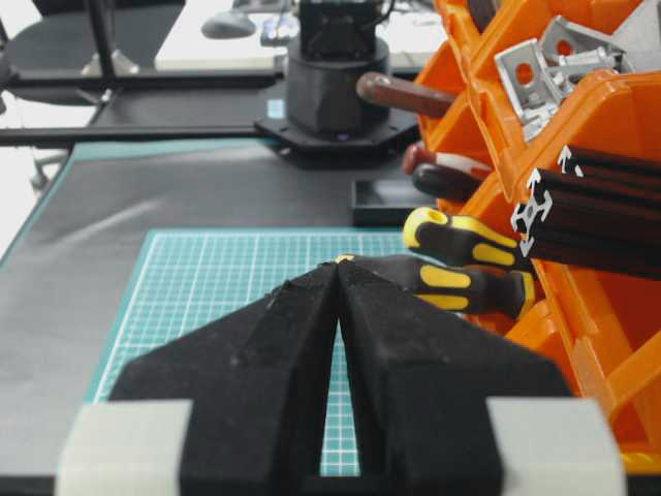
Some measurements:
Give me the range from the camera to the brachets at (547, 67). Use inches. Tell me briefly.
Looking through the camera, the brachets at (547, 67) is about 10.9 in away.

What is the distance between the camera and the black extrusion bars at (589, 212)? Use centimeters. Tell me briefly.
The range from the camera to the black extrusion bars at (589, 212) is 18.3 cm.

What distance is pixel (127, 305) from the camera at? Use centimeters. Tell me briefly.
The camera is separated from pixel (127, 305) by 53.5 cm.

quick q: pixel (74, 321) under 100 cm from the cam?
yes

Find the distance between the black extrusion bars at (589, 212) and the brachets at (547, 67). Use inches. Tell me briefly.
Straight-line distance, the black extrusion bars at (589, 212) to the brachets at (547, 67): 4.6 in.

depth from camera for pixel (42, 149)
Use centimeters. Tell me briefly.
Pixel (42, 149) lies at roughly 73.4 cm from the camera.

